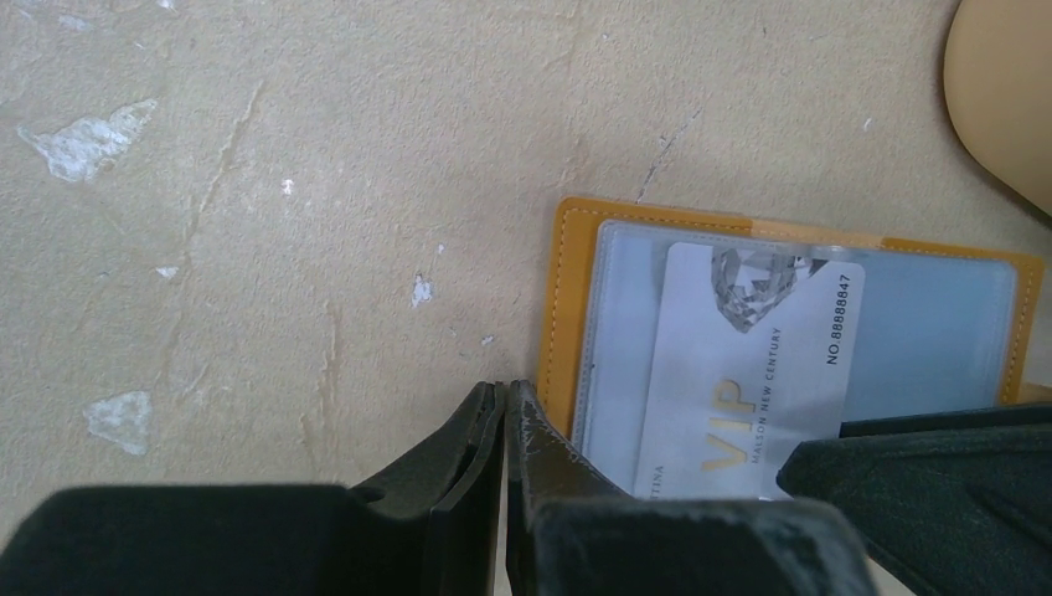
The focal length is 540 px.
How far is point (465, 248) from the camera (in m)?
0.14
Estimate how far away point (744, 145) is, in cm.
15.2
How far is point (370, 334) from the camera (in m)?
0.14
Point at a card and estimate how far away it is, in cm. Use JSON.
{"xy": [757, 317], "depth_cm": 14.5}
